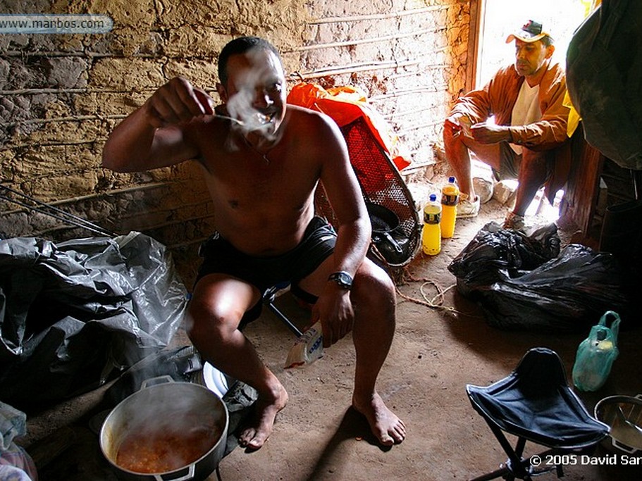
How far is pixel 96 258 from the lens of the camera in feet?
8.96

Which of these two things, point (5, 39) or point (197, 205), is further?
point (197, 205)

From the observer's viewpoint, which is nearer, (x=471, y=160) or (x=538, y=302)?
(x=538, y=302)

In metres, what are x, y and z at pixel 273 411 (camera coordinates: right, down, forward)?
(-0.22, 0.79, 2.39)

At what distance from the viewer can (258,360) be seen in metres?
2.27

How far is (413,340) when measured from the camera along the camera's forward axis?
2.94m

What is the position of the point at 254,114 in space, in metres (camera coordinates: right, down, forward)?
(-0.29, -0.54, 2.20)

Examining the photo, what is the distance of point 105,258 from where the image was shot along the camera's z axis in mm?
2751

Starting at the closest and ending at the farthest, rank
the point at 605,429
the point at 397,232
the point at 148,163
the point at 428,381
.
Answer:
the point at 605,429 → the point at 148,163 → the point at 428,381 → the point at 397,232

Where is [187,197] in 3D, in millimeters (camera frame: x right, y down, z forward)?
(-916, -296, 3561)

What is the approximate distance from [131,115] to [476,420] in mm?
1990

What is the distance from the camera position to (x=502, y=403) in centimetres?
195

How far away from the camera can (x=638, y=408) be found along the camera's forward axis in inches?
87.6

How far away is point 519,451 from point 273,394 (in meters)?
1.08

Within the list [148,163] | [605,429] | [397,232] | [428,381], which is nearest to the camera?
[605,429]

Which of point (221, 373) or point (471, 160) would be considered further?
point (471, 160)

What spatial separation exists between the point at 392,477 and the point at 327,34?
307cm

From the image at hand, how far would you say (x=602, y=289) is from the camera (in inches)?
112

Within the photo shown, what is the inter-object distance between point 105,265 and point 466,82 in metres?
3.67

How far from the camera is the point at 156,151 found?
2.15 m

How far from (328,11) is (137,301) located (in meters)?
2.49

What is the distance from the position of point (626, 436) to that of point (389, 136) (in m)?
2.20

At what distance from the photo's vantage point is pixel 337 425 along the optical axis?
2.39 meters
